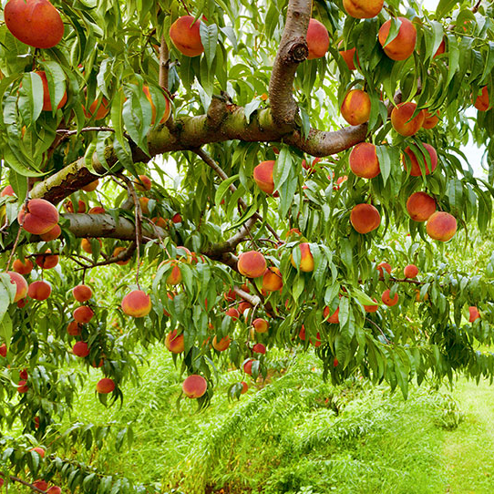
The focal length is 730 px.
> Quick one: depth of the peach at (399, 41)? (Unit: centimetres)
120.3 cm
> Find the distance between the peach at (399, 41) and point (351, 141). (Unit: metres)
0.283 m
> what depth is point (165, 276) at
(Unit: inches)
61.9 in
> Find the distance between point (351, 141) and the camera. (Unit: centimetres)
145.3 cm
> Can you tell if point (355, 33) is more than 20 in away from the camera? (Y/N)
Y
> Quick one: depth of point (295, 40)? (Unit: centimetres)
122.5 cm
